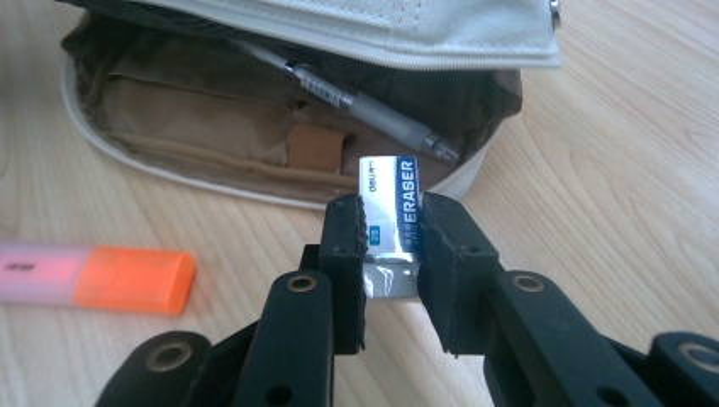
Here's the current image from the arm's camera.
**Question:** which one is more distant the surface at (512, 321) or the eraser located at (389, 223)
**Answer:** Of the surface at (512, 321) and the eraser located at (389, 223), the camera is farther from the eraser located at (389, 223).

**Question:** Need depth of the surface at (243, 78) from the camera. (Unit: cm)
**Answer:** The range from the camera to the surface at (243, 78) is 19.0 cm.

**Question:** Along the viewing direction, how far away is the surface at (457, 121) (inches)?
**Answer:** Along the camera's viewing axis, the surface at (457, 121) is 6.5 in out.

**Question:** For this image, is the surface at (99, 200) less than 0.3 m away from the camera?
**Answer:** yes

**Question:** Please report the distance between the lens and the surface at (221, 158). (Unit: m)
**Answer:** Seen from the camera, the surface at (221, 158) lies at a depth of 0.170 m.

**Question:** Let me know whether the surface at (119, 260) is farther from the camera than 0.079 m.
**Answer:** yes

